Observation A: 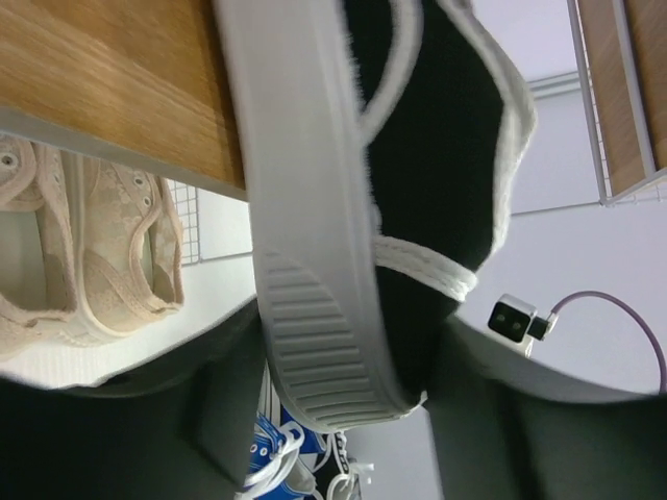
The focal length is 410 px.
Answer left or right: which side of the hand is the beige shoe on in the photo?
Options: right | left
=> left
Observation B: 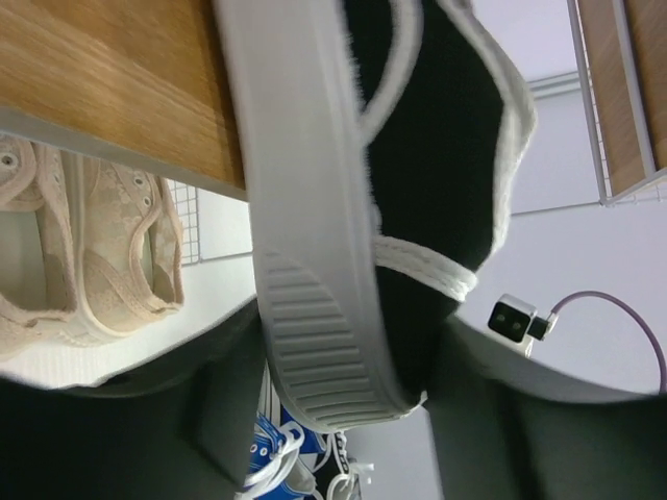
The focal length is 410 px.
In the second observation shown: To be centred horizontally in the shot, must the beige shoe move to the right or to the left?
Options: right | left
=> right
